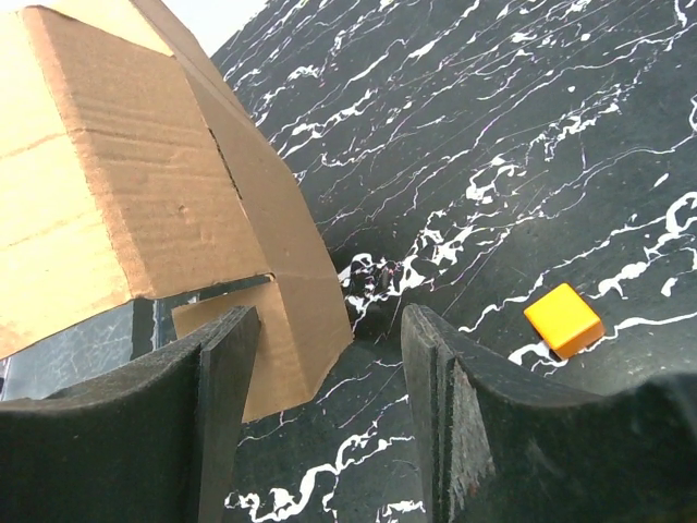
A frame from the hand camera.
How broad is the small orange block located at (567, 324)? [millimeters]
29
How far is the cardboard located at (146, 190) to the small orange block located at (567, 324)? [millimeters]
215
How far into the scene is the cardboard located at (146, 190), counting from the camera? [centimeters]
13.8
